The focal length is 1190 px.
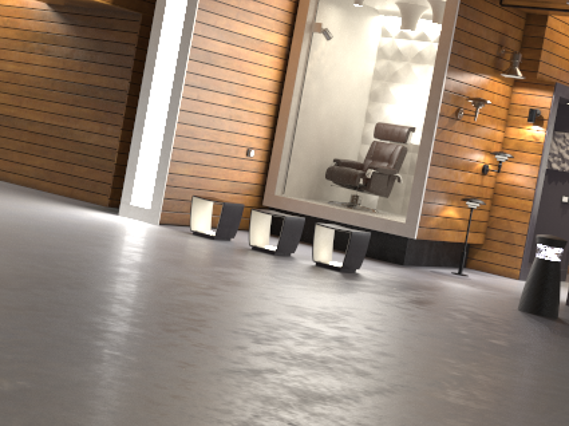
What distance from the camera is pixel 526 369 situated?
7.24 m

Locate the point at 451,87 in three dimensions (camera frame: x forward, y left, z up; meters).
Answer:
(12.70, -1.78, 1.34)

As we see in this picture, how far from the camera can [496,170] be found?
13.6m

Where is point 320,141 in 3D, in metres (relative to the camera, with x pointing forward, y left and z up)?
(14.23, -0.43, 0.86)

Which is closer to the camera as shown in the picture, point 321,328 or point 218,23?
point 321,328

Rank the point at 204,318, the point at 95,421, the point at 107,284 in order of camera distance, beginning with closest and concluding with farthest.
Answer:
the point at 95,421
the point at 204,318
the point at 107,284

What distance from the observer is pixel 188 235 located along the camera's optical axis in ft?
38.9

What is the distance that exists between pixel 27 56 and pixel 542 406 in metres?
9.74

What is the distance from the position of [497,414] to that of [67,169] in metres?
8.97

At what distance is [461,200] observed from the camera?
42.6 ft

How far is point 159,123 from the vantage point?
12388 mm

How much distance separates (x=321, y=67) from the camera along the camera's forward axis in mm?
13966

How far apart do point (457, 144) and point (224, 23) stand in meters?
2.86

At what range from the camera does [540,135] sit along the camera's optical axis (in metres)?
13.7

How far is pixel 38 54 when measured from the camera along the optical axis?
46.6 feet

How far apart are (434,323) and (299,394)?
135 inches

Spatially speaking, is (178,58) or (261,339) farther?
(178,58)

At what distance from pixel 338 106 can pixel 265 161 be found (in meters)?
1.32

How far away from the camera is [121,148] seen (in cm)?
1339

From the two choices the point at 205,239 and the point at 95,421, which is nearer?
the point at 95,421

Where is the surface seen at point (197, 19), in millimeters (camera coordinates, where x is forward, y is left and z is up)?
(12241, 906, 2012)

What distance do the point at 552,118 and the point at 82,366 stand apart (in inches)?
383

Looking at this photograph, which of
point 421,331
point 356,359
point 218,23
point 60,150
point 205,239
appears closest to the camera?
point 356,359
